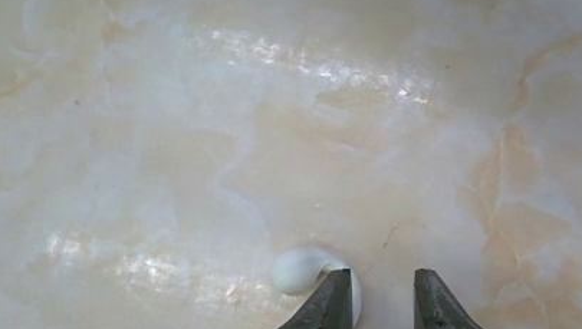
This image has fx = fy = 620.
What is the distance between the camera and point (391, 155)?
Roughly 180 mm
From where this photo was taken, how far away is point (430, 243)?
Roughly 172 mm
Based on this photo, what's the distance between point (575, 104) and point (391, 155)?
Roughly 59 mm
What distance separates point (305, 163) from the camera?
Roughly 182 mm
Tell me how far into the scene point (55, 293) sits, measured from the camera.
Roughly 180 mm
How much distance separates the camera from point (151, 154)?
Roughly 188 mm
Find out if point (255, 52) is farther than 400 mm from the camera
No
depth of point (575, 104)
Roughly 178 mm
